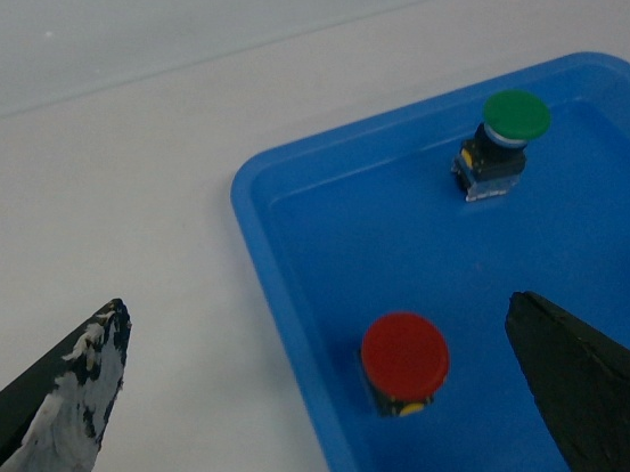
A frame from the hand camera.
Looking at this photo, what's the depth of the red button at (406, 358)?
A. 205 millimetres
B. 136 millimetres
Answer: A
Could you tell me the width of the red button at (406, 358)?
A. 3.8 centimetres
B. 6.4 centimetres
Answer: A
